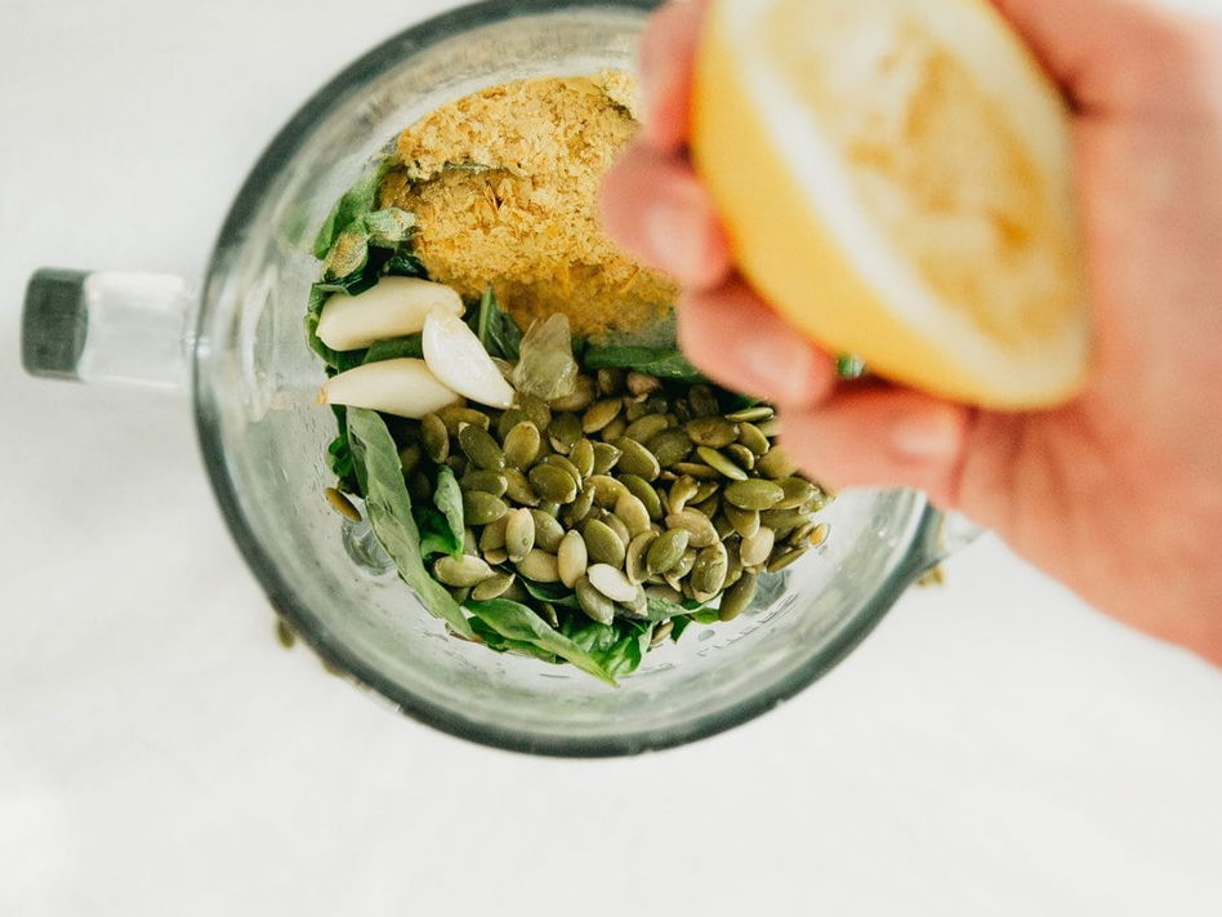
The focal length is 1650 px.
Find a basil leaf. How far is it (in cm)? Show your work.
Location: (396, 513)
Opposite edges: (352, 408), (458, 632)
Size in the image = sqrt((458 - 352)**2 + (632 - 408)**2) = 248 px
Physical size ~ 5.0 cm
Depth = focal length * physical size / size in the image = 1650 * 5.0 / 248 = 33.3 cm
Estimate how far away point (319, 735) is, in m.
0.377
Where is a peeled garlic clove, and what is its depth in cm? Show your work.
Location: (383, 312)
Opposite edges: (317, 330), (455, 292)
Size in the image = sqrt((455 - 317)**2 + (330 - 292)**2) = 143 px
Physical size ~ 2.9 cm
Depth = focal length * physical size / size in the image = 1650 * 2.9 / 143 = 33.5 cm
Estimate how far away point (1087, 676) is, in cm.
39.3
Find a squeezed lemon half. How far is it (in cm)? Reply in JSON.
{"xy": [895, 170], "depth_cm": 24.4}
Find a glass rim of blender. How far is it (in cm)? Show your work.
Location: (267, 562)
Opposite edges: (316, 93), (619, 755)
Size in the image = sqrt((619 - 316)**2 + (755 - 93)**2) = 728 px
Physical size ~ 13.5 cm
Depth = focal length * physical size / size in the image = 1650 * 13.5 / 728 = 30.6 cm
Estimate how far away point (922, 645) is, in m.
0.389
